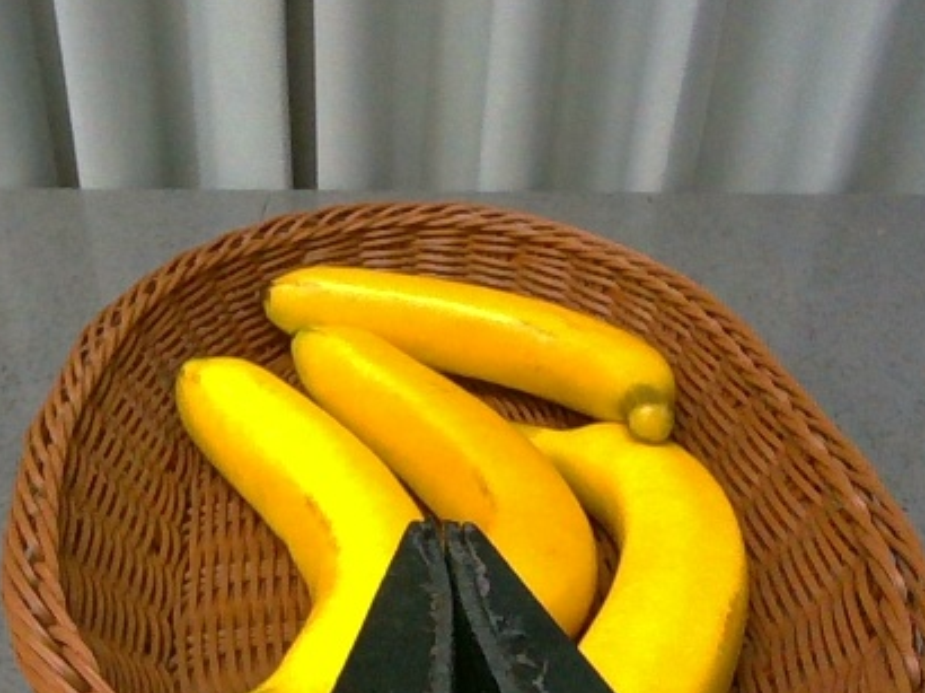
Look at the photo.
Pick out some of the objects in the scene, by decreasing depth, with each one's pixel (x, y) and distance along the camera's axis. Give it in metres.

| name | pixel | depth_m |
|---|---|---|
| yellow banana | [594, 366] | 0.348 |
| yellow banana | [463, 461] | 0.304 |

